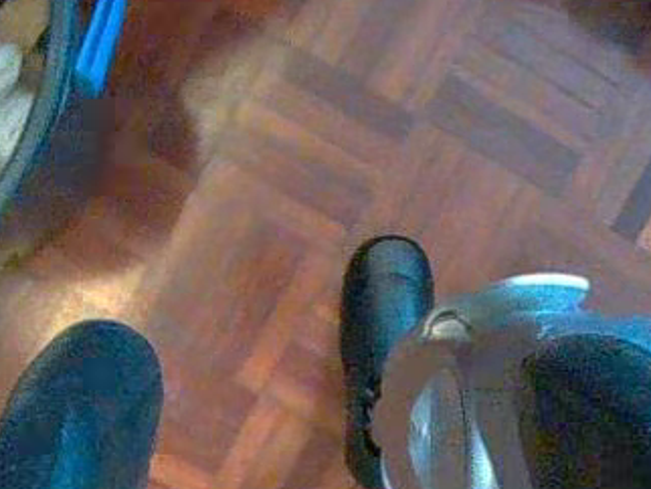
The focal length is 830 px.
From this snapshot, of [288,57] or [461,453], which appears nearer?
[461,453]

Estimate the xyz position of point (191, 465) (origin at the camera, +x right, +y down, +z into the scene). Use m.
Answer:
(-0.107, 0.175, 0.622)

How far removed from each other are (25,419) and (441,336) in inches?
9.73

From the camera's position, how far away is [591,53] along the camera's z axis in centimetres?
64.7

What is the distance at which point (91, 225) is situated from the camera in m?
0.614

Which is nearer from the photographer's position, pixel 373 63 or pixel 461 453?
pixel 461 453

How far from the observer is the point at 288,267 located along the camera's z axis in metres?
0.628

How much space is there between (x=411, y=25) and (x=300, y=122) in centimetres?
11.1

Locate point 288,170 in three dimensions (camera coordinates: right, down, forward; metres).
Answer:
(-0.030, -0.055, 0.626)

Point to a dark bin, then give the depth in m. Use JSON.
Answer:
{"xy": [51, 83], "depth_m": 0.337}

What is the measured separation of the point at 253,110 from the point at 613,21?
284 millimetres

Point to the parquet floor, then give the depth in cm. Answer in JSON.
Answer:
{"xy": [599, 102], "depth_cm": 64.8}

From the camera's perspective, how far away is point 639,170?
65.2 centimetres

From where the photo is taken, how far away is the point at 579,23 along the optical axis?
646mm

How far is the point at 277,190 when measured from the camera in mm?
626

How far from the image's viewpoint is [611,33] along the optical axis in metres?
0.649

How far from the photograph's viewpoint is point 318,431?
628 mm
